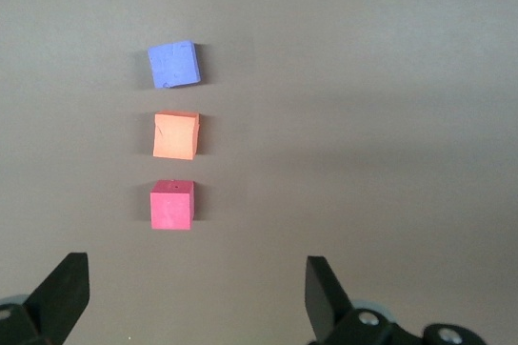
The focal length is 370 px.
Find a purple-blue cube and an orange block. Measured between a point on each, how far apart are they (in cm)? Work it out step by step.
Purple-blue cube: at (172, 63), depth ~ 51.6 cm
Orange block: at (175, 136), depth ~ 54.2 cm
Difference in the image plane ~ 10.2 cm
Depth difference = 54.2 - 51.6 = 2.6 cm
Distance = sqrt(difference in the image plane**2 + depth difference**2) = sqrt(10.2**2 + 2.6**2) = 10.5 cm
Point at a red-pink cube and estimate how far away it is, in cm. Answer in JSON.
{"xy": [171, 205], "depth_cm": 56.0}
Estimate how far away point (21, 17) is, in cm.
56.5
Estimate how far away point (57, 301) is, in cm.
12.2
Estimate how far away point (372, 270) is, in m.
0.64
